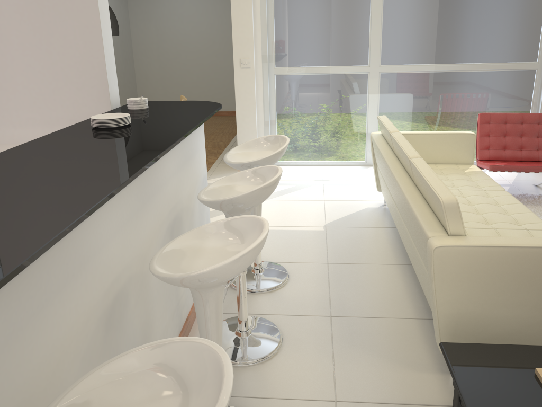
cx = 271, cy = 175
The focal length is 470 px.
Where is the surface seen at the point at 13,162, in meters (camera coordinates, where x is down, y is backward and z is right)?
(-0.05, -1.87, -1.03)

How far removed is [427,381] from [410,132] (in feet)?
8.58

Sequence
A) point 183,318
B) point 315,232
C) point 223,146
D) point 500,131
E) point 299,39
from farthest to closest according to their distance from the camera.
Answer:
point 223,146
point 299,39
point 500,131
point 315,232
point 183,318

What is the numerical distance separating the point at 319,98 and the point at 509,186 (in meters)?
2.42

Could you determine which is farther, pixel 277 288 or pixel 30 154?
pixel 277 288

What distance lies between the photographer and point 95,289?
5.24 feet

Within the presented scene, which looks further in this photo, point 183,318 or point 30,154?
point 183,318

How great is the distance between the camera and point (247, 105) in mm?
5877

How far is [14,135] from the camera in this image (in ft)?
10.8

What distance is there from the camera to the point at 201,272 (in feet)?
4.90

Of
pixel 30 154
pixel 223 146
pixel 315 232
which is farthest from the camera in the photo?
pixel 223 146

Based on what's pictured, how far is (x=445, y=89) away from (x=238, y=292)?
430 cm

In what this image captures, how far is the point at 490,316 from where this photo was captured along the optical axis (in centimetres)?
221

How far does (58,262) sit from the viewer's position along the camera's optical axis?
137 centimetres

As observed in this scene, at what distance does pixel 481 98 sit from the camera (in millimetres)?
5756

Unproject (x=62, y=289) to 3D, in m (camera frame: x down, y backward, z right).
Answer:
(0.34, -1.39, -0.62)

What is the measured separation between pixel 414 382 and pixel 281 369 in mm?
666

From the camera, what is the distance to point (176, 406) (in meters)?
1.03

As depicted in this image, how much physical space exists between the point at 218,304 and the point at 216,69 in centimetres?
870

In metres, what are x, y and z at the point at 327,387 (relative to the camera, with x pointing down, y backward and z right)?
(1.04, -2.32, 0.28)

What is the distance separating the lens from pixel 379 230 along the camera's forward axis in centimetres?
413

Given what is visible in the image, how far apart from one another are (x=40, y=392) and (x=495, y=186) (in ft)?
11.8

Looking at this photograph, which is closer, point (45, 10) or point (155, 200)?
point (155, 200)
